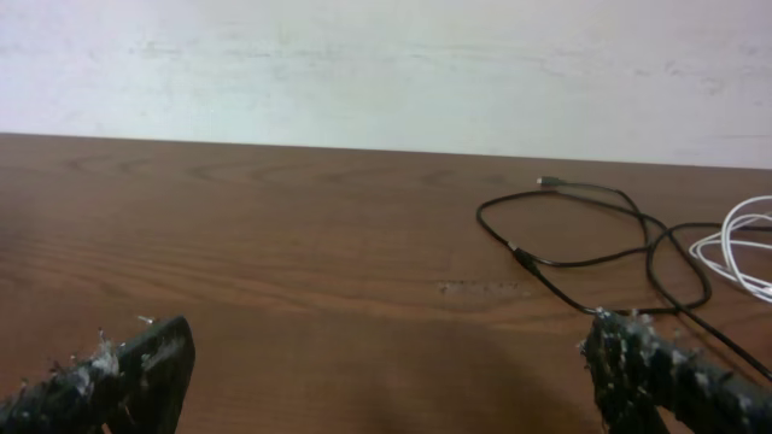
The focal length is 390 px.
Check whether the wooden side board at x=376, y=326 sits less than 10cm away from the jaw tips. No
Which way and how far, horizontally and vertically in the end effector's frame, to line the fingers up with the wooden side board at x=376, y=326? Left: 0.6cm, down: 14.3cm
